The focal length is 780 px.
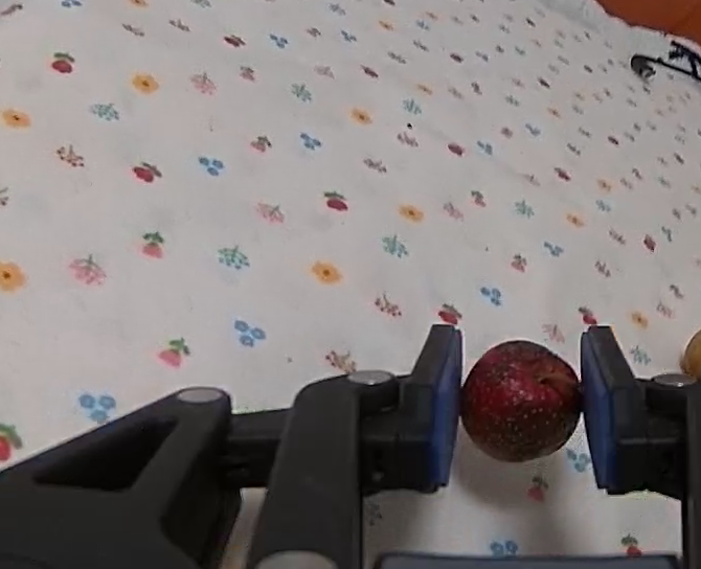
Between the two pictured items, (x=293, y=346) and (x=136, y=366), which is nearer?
(x=136, y=366)

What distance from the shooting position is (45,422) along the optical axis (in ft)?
0.445

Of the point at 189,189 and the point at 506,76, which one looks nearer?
the point at 189,189

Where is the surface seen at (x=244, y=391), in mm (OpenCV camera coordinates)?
(-23, 23, 162)

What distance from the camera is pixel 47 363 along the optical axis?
0.144 meters

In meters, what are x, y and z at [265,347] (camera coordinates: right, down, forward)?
(-0.019, 0.014, 0.173)

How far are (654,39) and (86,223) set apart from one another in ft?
2.568

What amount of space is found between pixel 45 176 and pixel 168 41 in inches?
3.26

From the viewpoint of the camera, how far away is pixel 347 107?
265mm

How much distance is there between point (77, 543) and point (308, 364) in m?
0.108

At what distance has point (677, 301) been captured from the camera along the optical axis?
0.273 metres

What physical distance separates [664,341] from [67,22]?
8.63 inches

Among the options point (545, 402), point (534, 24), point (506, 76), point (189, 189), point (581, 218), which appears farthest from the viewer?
point (534, 24)

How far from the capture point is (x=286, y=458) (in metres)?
0.088

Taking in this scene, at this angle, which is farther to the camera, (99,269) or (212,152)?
(212,152)

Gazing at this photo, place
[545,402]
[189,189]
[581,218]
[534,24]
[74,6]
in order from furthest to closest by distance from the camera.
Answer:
[534,24] → [581,218] → [74,6] → [189,189] → [545,402]

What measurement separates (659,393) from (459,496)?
2.70 inches

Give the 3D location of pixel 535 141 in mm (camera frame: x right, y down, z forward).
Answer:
(77, -59, 315)

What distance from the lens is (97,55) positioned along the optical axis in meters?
0.215

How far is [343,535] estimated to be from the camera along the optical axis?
74 mm

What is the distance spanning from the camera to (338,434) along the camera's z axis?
94 millimetres

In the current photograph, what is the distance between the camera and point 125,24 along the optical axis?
232 millimetres

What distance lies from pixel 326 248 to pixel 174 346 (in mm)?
59
